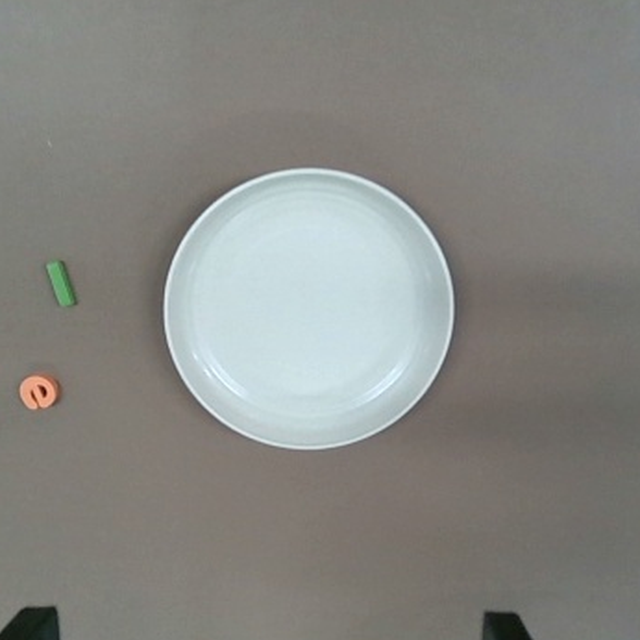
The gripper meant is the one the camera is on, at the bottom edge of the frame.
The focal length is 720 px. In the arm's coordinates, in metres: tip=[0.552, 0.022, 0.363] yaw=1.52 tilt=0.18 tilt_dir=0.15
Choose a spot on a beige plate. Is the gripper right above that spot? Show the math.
Beige plate: at (309, 307)
Where the gripper would land: (284, 303)
Gap right in the picture ≈ 0.018 m
Gap up in the picture ≈ -0.003 m
Picture right, in the arm's axes = (cos(yaw), sin(yaw)) = (cos(1.52), sin(1.52)) = (0.051, 0.999)
Picture up, in the arm's axes = (-sin(yaw), cos(yaw)) = (-0.999, 0.051)
Move = gap right · picture right + gap up · picture up = 0.018 · (0.051, 0.999) + (-0.003) · (-0.999, 0.051) = (0.004, 0.018) m
Target = tip + move = (0.552, 0.022) + (0.004, 0.018) = (0.556, 0.040) m
Distance to move = √(0.004² + 0.018²) = 0.018 m
Lined up (within 0.02 m)? 0.018 < 0.02, so yes
